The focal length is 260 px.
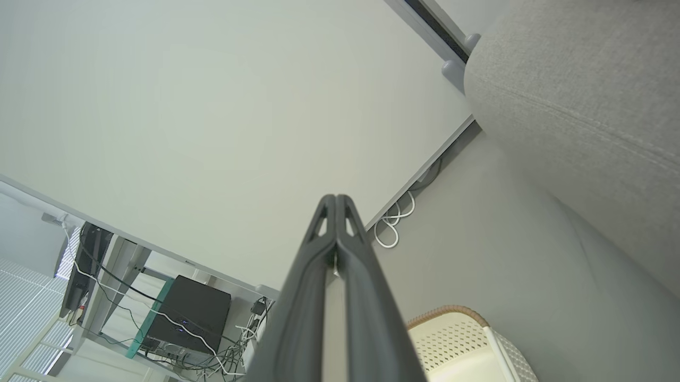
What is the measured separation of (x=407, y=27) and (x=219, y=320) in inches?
91.37

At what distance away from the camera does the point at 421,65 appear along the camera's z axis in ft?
2.117

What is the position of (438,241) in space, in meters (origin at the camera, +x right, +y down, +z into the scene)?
(0.269, 0.140, 0.701)

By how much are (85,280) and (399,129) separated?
56.64 inches

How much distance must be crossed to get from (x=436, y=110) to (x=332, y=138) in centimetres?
29.6

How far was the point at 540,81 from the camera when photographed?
0.800ft

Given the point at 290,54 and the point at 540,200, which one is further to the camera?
the point at 290,54

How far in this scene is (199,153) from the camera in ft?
2.317

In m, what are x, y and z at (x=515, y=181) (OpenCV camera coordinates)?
(0.412, -0.019, 0.596)

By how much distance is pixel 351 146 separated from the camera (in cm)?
73.7

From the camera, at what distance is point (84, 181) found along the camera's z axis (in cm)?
71.5

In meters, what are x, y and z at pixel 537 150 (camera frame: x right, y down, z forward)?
(0.214, -0.042, 0.274)

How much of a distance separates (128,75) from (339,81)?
1.645 ft

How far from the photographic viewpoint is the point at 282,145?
717 mm

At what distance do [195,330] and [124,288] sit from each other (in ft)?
2.773

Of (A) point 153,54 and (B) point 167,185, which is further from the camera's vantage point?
(B) point 167,185

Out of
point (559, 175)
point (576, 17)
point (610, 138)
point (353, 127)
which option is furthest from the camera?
point (353, 127)

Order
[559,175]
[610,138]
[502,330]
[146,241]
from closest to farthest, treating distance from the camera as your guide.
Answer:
[610,138] → [559,175] → [502,330] → [146,241]

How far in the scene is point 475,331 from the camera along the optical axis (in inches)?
16.75

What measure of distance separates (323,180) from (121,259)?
98.3 cm

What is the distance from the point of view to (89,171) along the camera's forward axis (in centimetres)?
70.3

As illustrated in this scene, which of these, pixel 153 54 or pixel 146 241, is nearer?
pixel 153 54

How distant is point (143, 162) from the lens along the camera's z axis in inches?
27.73
